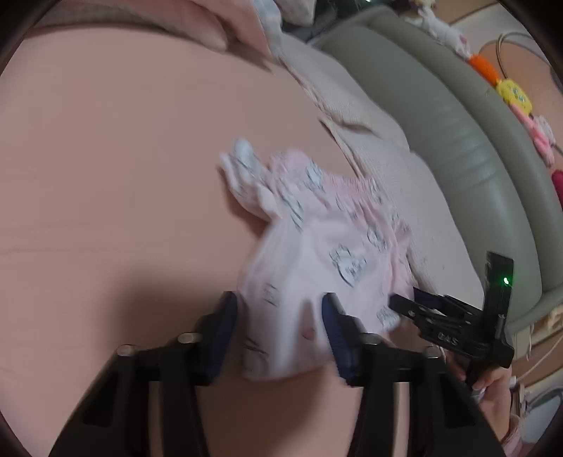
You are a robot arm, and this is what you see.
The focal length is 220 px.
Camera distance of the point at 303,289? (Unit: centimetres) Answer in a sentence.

The point at 303,289 appears at a camera distance of 12.4 centimetres.

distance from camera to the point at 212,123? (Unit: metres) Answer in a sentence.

Measured from the camera, the point at 212,123 is 0.148 metres away.

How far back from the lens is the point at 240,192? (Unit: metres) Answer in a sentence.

The point at 240,192 lies at roughly 0.130 metres from the camera.

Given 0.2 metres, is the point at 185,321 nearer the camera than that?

Yes

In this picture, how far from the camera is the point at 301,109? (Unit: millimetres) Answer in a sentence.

The point at 301,109 sits 273 millimetres from the camera.

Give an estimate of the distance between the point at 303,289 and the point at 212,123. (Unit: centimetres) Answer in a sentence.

Going straight from the point at 303,289 to the point at 212,123 covers 14.0 centimetres.

